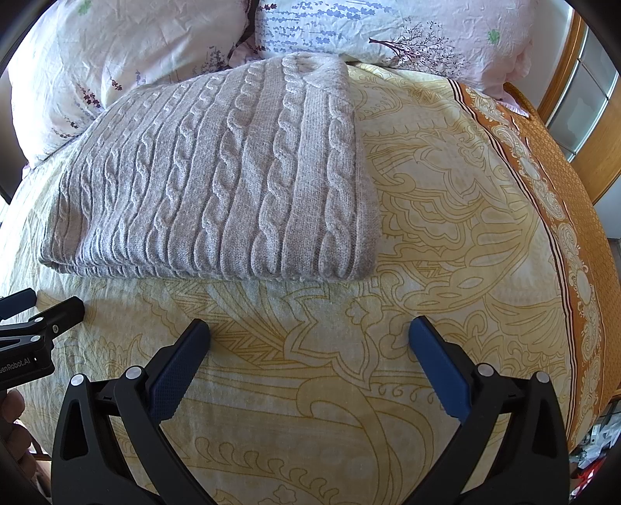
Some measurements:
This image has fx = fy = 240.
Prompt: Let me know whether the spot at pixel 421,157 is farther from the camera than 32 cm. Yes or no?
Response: No.

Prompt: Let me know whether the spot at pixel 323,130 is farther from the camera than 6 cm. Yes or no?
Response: Yes.

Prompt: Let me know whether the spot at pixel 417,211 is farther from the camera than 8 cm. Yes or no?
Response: Yes.

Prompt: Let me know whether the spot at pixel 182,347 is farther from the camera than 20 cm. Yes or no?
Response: No.

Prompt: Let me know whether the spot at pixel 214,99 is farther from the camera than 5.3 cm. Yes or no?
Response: Yes.

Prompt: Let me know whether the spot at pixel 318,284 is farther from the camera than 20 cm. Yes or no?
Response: No.

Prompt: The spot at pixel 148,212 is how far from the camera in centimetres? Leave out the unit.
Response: 9.9

